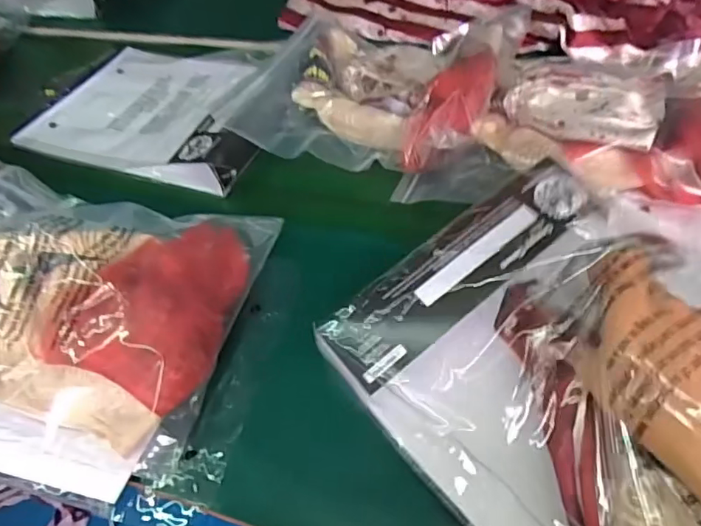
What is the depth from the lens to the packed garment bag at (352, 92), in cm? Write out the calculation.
Edges: (220, 112), (402, 159)
Physical span parallel to the image plane: about 25.2 cm
Apparent span = sqrt((402 - 220)^2 + (159 - 112)^2) = 188 px
Focal length: about 550 px
Depth = focal length * physical span / apparent span = 550 * 25.2 / 188 = 73.7 cm
